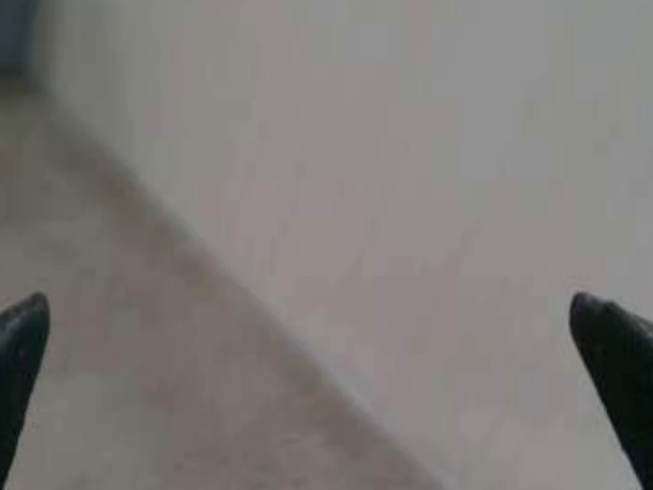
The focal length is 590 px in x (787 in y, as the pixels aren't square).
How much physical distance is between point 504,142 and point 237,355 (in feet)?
1.127

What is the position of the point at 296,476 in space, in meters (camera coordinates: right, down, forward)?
(-0.033, 0.183, 0.617)

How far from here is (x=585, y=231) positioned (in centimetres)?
56.8

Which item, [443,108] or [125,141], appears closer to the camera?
[443,108]

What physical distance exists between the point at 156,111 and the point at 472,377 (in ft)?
1.455

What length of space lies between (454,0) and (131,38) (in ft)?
1.284

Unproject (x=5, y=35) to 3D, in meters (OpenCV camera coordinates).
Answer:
(-0.473, -0.232, 0.841)

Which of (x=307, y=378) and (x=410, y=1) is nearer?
(x=410, y=1)

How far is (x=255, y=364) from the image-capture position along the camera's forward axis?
0.713m

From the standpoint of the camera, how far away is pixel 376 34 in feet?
2.008

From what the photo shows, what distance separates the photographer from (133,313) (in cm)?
66.0

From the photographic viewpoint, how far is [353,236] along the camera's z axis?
661 millimetres

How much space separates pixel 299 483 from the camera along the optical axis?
2.008 ft

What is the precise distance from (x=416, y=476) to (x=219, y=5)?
460mm

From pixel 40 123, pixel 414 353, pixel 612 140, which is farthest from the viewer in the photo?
pixel 40 123

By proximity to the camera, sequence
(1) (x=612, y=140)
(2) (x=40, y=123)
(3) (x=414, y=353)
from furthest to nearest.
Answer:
(2) (x=40, y=123)
(3) (x=414, y=353)
(1) (x=612, y=140)

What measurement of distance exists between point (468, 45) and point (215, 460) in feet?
1.257

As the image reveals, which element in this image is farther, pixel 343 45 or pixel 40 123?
pixel 40 123

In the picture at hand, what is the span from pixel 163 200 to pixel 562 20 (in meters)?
0.474

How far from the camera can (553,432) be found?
610 mm

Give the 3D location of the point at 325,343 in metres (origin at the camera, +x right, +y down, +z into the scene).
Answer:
(-0.003, 0.087, 0.699)

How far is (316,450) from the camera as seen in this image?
2.173 feet

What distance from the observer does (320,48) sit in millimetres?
637
